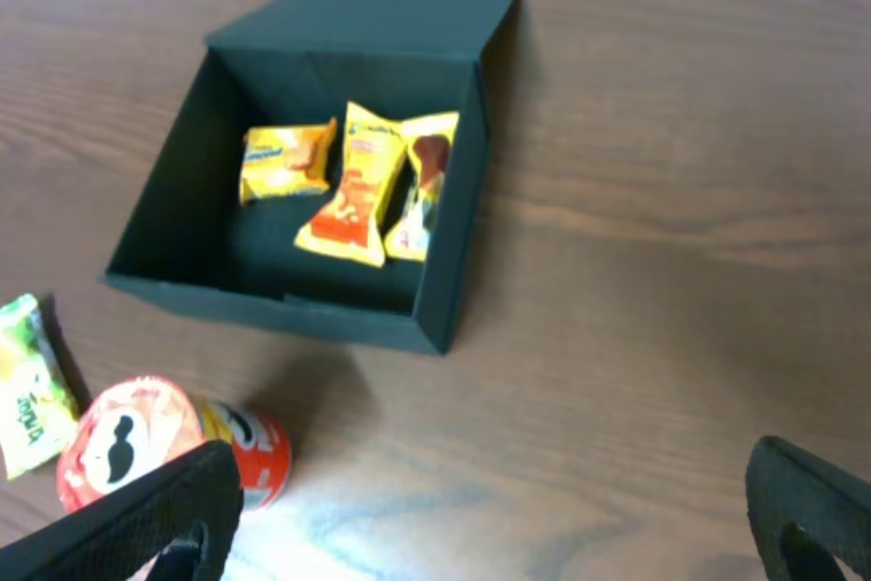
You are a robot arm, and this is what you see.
the red can at (144, 425) offset from gripper (L/R) (inches) = left: 6.6
fingertips to the yellow-and-red snack packet at (428, 131) (inches) = left: 1.7, up: 0.7, forward: 12.3
distance from fingertips to the green packet at (15, 362) (inches) = 16.4
